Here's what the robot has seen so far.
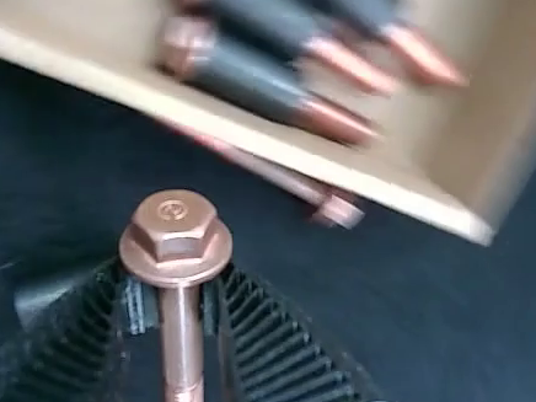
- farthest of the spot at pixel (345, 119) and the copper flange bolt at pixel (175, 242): spot at pixel (345, 119)
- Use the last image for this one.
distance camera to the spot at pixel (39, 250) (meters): 0.159
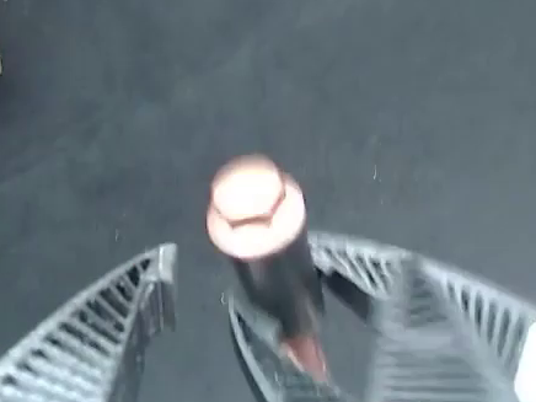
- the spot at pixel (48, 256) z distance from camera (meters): 0.238
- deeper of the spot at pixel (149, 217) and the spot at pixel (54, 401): spot at pixel (149, 217)
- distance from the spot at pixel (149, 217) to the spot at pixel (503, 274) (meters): 0.188
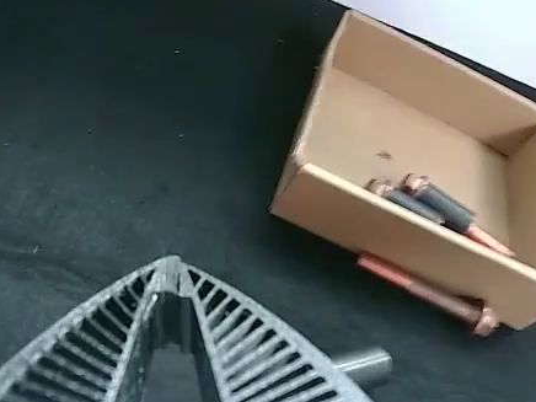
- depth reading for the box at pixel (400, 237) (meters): 0.252
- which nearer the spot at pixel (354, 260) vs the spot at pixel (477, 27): spot at pixel (354, 260)
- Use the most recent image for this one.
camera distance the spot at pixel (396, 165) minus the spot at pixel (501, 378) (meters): 0.067
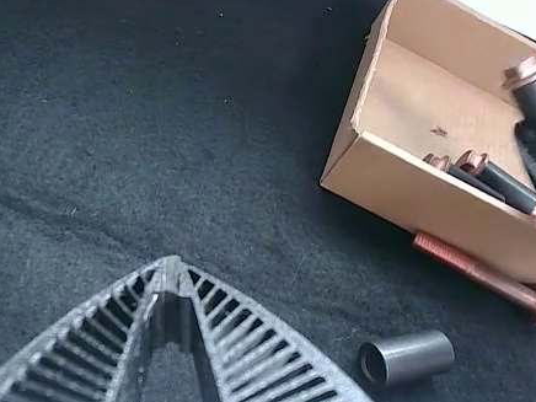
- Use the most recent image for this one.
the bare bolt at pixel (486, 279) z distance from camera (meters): 0.282
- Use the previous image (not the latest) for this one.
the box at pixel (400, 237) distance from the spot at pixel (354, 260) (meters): 0.022
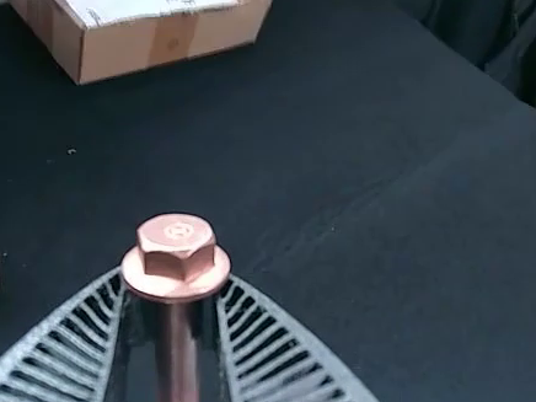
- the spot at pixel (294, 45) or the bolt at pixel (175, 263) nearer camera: bolt at pixel (175, 263)
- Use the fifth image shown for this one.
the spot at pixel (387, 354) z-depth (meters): 0.330
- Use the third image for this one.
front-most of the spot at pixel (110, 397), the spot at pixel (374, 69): spot at pixel (110, 397)
